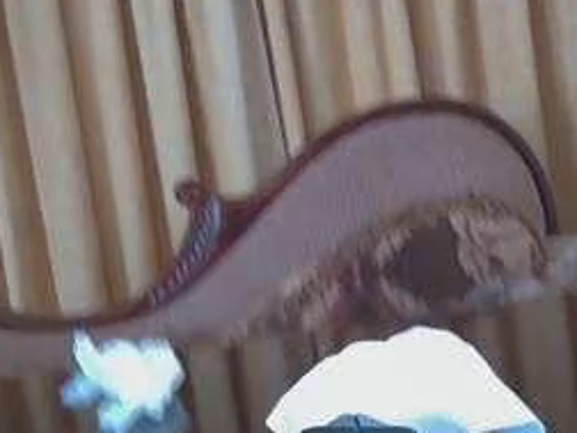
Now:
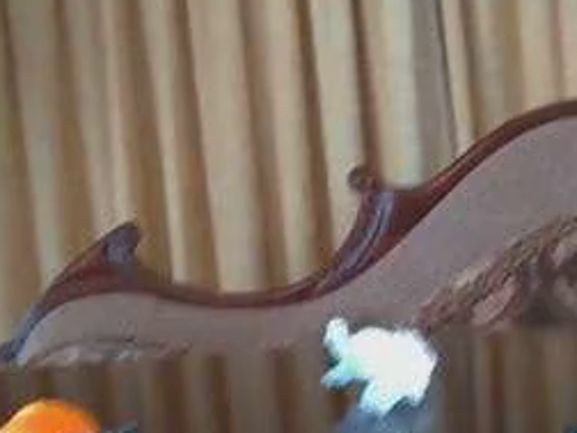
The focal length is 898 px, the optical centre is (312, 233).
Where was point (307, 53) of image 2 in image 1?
[135, 68]
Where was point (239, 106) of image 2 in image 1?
[67, 124]
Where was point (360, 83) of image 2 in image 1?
[189, 96]
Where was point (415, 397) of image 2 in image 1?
[155, 412]
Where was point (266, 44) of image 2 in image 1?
[92, 60]
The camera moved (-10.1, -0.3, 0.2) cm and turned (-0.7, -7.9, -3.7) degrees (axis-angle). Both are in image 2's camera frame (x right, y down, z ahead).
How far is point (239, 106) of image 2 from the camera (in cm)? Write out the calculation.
Same point in image 1: (67, 124)
Lens distortion: small
Without the rotation = (67, 124) rotated by (0.7, 7.9, 3.7) degrees = (203, 105)
Disparity in x = 203 - 239 = -36 px
Pixels from centre = 203 - 312 = -109 px
Depth = (focal length · move right - pixels from centre · move ahead) / disparity = (898 · (-10.1) - (-109) · 0.2) / (-36) = (-9069.8 - (-21.8)) / (-36) = -9048 / (-36) = 251.3 cm
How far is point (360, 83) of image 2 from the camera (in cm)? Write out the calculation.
Same point in image 1: (189, 96)
Lens distortion: small
Without the rotation = (189, 96) rotated by (0.7, 7.9, 3.7) degrees = (323, 82)
Disparity in x = 323 - 360 = -37 px
Pixels from centre = 323 - 312 = 11 px
Depth = (focal length · move right - pixels from centre · move ahead) / disparity = (898 · (-10.1) - 11 · 0.2) / (-37) = (-9069.8 - 2.2) / (-37) = -9072 / (-37) = 245.2 cm
